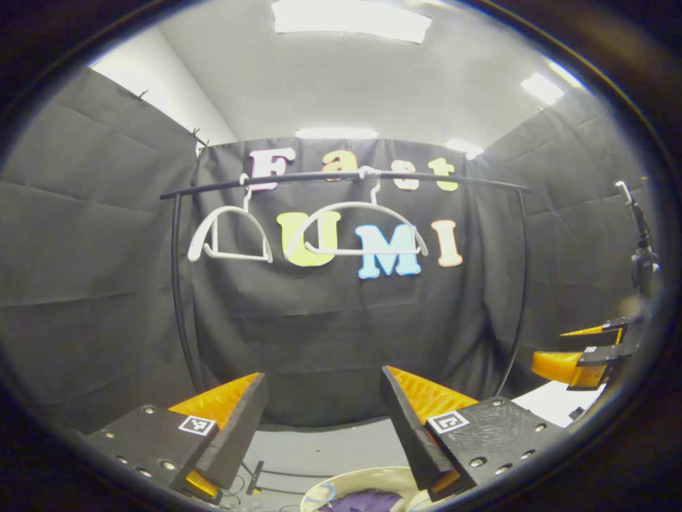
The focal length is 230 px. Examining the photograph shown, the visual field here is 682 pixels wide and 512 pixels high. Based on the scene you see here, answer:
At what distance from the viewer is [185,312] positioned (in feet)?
2.882

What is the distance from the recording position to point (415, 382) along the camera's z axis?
134 mm

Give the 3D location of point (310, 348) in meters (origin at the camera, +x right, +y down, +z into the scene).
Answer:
(-0.133, 0.498, 0.985)

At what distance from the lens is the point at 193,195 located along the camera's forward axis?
1.068 metres

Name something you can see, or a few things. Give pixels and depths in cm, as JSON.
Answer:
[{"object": "black rail", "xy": [343, 176], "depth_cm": 44.3}]

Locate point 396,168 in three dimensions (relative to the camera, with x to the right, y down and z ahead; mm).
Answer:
(335, -577, 1224)

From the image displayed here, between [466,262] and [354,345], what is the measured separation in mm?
760

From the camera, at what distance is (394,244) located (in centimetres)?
115.0

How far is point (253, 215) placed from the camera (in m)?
1.128

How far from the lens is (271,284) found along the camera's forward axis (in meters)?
1.031

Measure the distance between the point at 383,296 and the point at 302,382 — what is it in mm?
625

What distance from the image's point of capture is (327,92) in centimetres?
198.1

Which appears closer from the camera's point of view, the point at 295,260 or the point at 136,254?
the point at 136,254

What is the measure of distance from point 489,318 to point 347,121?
114.49 inches

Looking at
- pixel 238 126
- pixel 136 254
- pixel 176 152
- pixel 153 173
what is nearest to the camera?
pixel 136 254

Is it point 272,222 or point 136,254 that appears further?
point 272,222

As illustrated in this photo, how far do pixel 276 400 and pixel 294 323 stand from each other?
509mm

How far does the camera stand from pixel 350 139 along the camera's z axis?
1253mm
